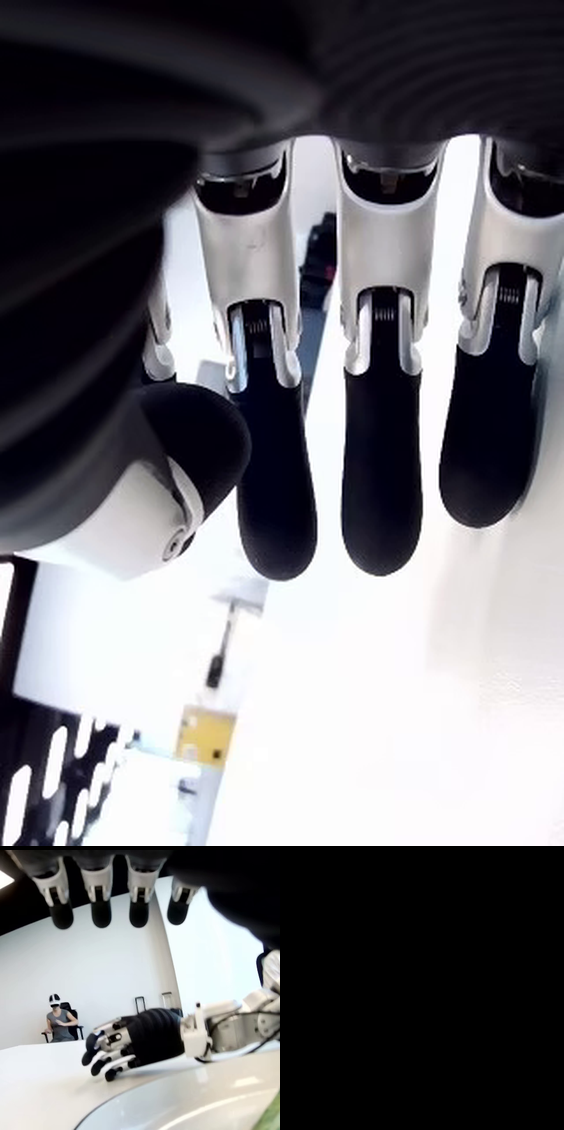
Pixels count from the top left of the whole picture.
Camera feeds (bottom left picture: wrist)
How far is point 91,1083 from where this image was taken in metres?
0.274

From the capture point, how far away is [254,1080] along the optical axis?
15.8cm

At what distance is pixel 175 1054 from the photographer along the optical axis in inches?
10.47

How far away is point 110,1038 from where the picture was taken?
0.879 feet

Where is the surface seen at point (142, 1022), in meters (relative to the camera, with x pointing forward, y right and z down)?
(0.264, 0.003, 0.036)

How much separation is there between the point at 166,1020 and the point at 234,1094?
0.125 m

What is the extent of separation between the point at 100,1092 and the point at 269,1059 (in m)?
0.171

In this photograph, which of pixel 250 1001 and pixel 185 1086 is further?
pixel 250 1001

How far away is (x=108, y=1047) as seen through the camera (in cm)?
26.8

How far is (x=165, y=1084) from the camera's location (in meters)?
0.147

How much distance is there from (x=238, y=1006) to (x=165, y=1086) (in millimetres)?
155

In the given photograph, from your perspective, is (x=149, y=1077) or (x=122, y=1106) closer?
(x=122, y=1106)

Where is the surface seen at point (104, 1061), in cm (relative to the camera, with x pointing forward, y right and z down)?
(27.7, -4.1, 8.4)

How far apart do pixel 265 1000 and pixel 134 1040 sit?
0.160m

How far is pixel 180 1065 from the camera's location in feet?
0.952

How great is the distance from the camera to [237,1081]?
0.160 meters

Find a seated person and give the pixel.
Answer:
(60, 1024)

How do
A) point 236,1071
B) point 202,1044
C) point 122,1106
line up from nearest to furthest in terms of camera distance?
point 122,1106 < point 236,1071 < point 202,1044
